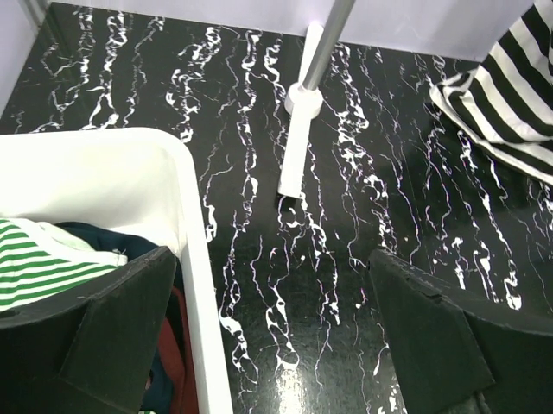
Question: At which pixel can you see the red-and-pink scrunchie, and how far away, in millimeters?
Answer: I don't see the red-and-pink scrunchie anywhere in the frame.

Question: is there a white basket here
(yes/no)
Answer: yes

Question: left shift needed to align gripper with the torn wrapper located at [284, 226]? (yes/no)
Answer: This image doesn't seem to have a torn wrapper in it.

